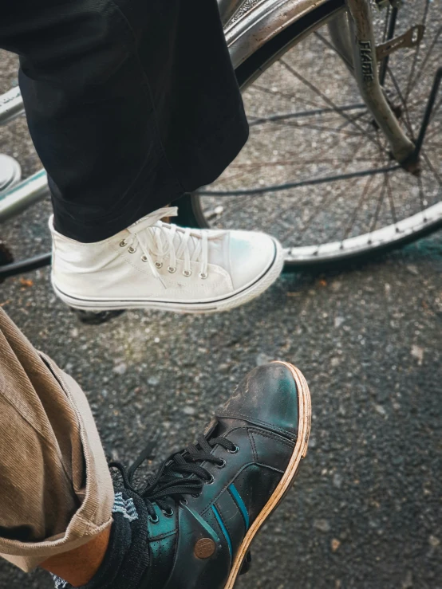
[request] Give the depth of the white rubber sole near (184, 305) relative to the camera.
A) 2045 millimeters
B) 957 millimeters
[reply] B
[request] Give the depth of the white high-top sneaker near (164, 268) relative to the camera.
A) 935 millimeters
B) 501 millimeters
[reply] A
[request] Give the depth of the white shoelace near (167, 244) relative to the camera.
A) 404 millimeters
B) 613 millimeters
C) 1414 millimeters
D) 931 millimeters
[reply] D
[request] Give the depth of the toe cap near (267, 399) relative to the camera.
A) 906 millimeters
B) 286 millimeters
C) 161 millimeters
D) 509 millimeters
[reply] A
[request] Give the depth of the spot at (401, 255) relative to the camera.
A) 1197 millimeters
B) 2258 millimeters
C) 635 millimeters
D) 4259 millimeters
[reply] A
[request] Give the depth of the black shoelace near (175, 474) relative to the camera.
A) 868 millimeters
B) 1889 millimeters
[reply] A
